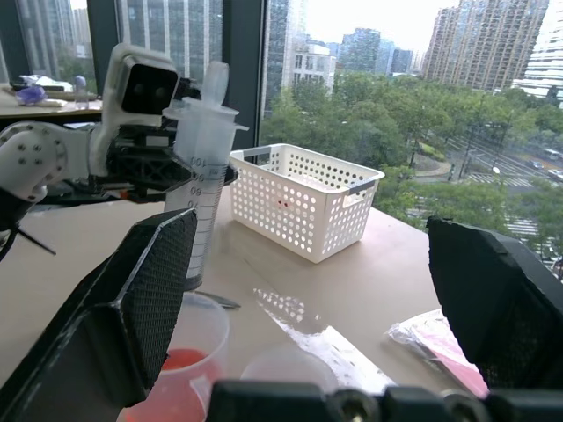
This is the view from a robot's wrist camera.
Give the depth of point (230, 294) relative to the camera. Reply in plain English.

Relative to the camera, point (230, 294) sits at a depth of 462 millimeters.

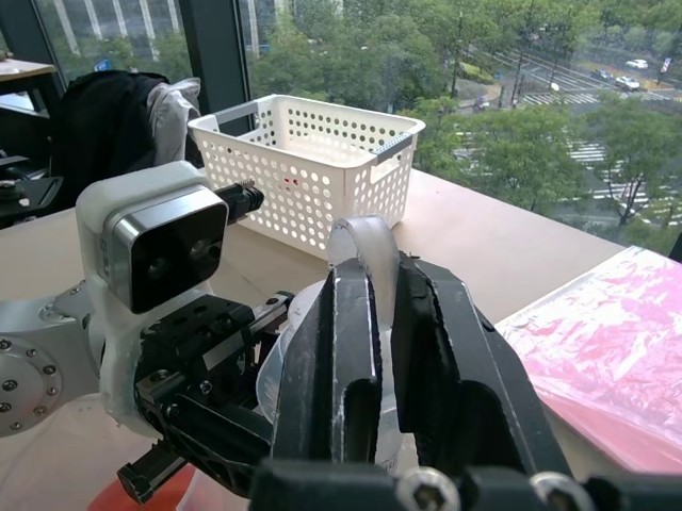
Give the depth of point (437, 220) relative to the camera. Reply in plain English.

Relative to the camera, point (437, 220) sits at a depth of 528 millimeters.

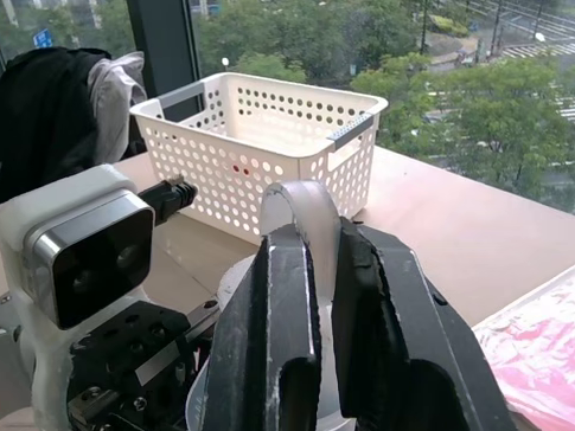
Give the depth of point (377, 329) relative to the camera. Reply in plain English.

Relative to the camera, point (377, 329) sits at a depth of 70 millimeters.

